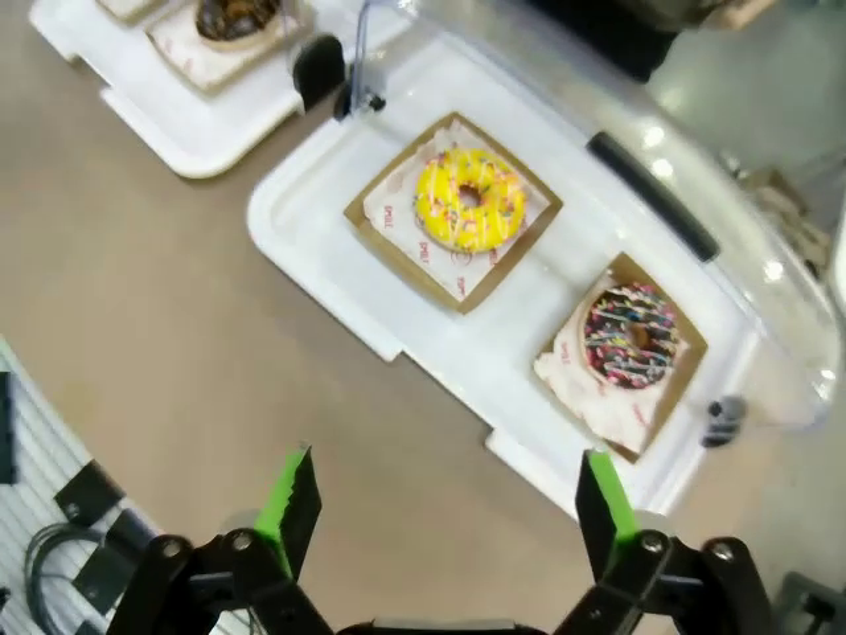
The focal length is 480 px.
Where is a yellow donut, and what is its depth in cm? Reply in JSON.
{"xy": [473, 175], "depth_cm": 39.0}
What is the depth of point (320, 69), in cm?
37.4
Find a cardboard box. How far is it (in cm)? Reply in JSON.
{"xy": [389, 252], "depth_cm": 39.1}
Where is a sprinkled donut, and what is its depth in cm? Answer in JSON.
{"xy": [629, 336], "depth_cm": 38.5}
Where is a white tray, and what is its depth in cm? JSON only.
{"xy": [198, 132], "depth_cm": 38.6}
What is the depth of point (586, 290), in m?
0.42
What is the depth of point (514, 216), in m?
0.39
